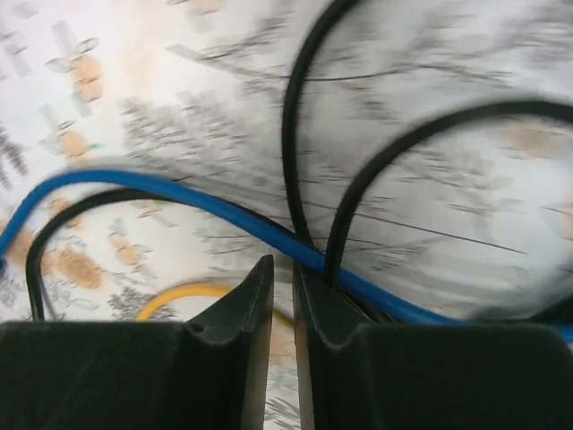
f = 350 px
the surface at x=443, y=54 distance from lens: 10 cm
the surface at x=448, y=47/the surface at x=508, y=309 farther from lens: the surface at x=508, y=309
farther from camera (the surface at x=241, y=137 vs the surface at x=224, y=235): the surface at x=224, y=235
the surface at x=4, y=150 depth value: 17 cm
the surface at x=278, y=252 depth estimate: 15 cm
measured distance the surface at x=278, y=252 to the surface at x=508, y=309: 9 cm
